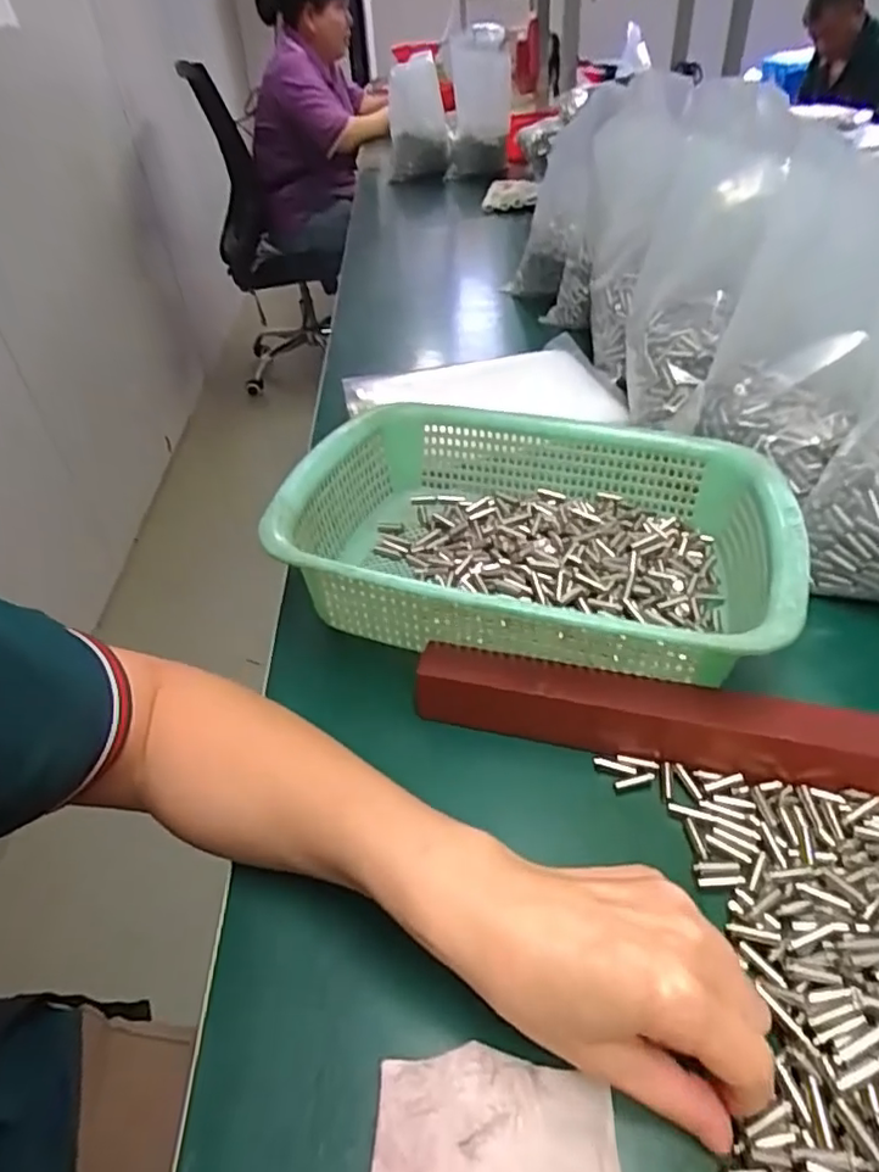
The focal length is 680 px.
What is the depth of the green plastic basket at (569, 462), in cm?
44.2
